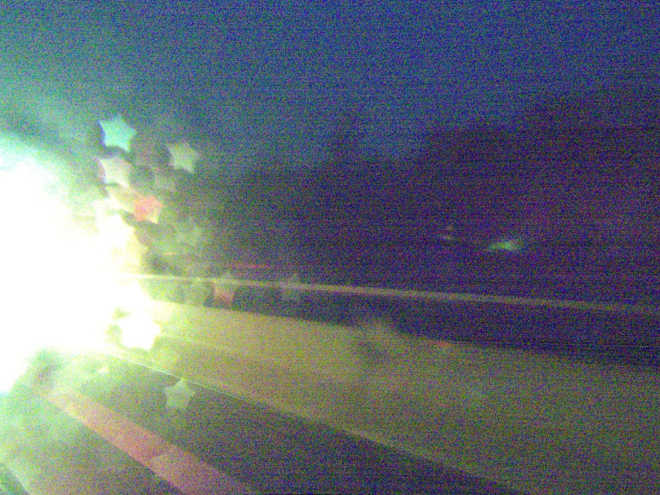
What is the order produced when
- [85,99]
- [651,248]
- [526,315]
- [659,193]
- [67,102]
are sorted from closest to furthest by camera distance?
[67,102]
[85,99]
[526,315]
[651,248]
[659,193]

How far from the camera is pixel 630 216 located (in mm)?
28025

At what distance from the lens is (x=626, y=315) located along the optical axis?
3.86 metres

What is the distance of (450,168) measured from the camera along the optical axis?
3367 centimetres

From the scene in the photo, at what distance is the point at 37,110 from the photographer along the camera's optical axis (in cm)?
121

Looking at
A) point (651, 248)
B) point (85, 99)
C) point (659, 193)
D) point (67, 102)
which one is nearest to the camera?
point (67, 102)

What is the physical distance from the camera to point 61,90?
1.12 m

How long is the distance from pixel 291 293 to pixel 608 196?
30.4 m

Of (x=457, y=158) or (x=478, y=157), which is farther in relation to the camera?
(x=457, y=158)

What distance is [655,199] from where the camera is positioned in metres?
26.3

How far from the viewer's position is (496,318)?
453cm

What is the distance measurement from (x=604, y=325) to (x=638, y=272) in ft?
54.0

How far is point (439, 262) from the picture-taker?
26861 millimetres

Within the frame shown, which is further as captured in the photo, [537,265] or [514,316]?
[537,265]

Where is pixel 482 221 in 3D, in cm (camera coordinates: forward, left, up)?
(3327, -1199, 198)

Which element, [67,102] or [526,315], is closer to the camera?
[67,102]

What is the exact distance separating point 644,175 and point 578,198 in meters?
3.88

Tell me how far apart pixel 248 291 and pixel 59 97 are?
5908mm

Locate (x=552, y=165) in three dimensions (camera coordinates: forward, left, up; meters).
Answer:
(31.23, -16.29, 5.84)

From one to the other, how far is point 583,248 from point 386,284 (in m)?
25.1

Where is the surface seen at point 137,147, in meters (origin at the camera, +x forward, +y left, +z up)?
(1.57, 0.75, 0.38)

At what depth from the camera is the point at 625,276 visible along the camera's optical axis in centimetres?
1749

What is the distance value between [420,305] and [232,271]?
34.8 metres
